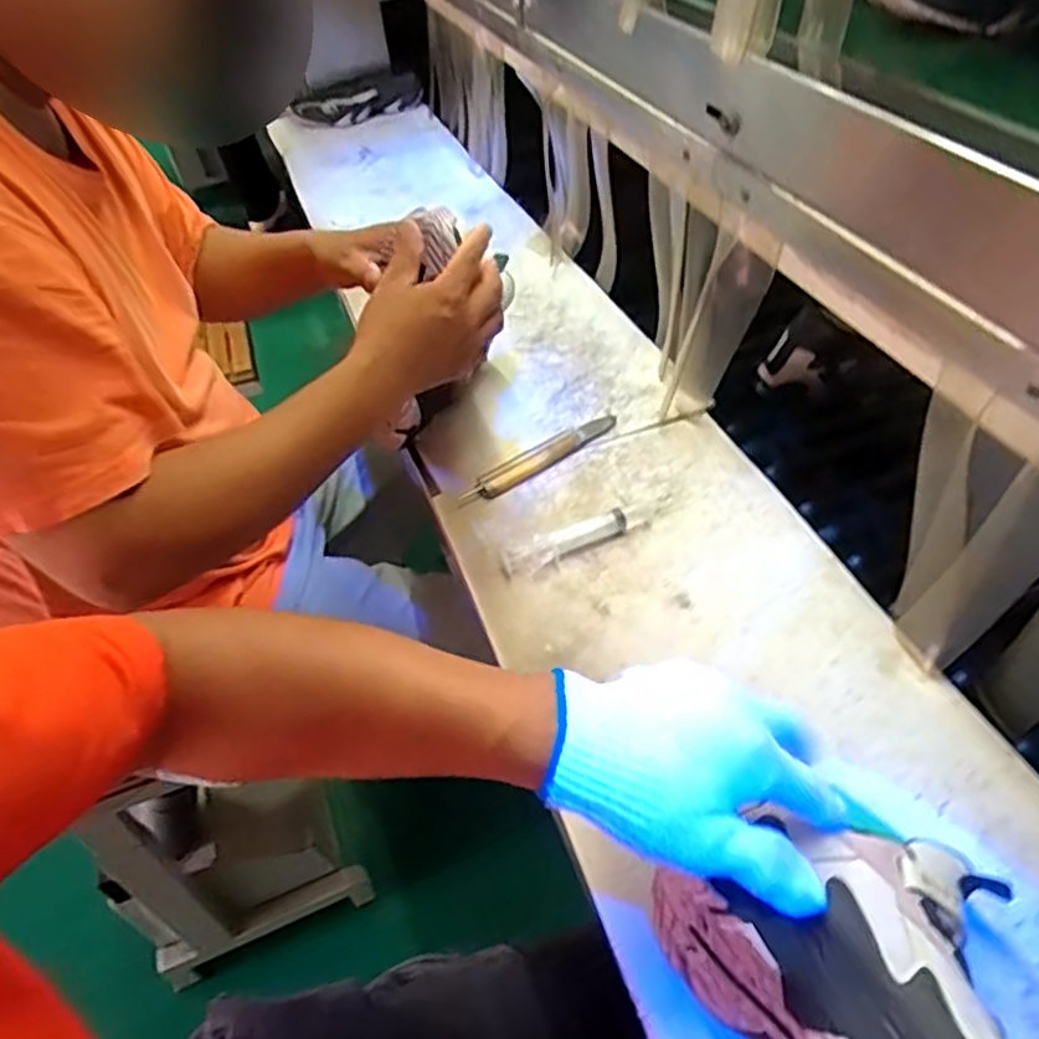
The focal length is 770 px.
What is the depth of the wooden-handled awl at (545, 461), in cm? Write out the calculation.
Edge pixels: (462, 501), (615, 416)
Physical size ≈ 17.2 cm
Apparent size = √((615 − 462)² + (501 − 416)²) = 175 px
Depth = focal length × physical size / apparent size = 770 × 17.2 / 175 = 75.7 cm
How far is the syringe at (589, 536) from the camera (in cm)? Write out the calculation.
Edge pixels: (502, 571), (657, 505)
Physical size ≈ 14.7 cm
Apparent size = √((657 − 502)² + (571 − 505)²) = 168 px
Depth = focal length × physical size / apparent size = 770 × 14.7 / 168 = 67.4 cm
